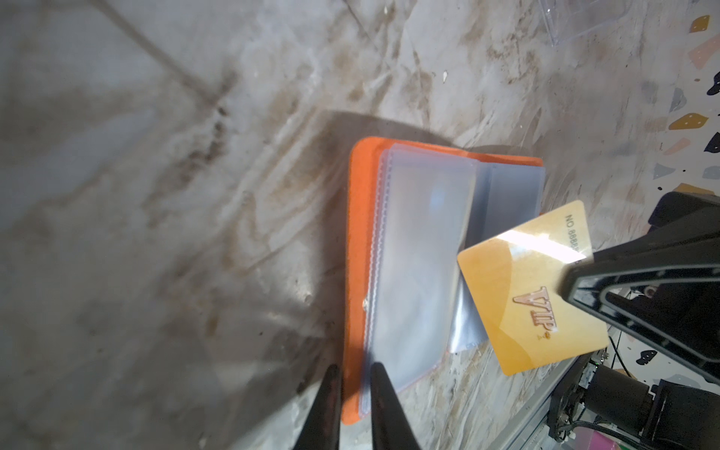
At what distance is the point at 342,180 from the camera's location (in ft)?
0.295

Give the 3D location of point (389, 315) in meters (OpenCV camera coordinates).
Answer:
(0.013, 0.028, 0.097)

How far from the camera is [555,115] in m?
0.178

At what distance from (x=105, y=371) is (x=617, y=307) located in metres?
0.189

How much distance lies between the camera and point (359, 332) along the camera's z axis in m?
0.091

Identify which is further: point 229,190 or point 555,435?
point 555,435

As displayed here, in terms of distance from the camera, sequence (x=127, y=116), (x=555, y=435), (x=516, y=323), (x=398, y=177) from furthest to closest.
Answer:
(x=555, y=435) > (x=516, y=323) > (x=398, y=177) > (x=127, y=116)

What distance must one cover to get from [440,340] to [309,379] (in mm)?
66

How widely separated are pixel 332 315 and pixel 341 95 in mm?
74

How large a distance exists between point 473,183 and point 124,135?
4.74 inches

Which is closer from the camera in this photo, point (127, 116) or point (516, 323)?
point (127, 116)

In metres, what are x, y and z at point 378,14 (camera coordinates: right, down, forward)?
(0.008, -0.071, 0.086)

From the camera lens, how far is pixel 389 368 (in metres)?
0.103

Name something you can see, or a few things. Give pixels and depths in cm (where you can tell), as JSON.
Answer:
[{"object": "clear rack", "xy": [576, 19]}, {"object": "card holder", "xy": [356, 233], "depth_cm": 8.3}]

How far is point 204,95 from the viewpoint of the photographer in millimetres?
63

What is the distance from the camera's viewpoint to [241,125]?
0.227ft

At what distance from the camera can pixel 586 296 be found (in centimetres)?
11.7

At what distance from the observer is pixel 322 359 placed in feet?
0.326
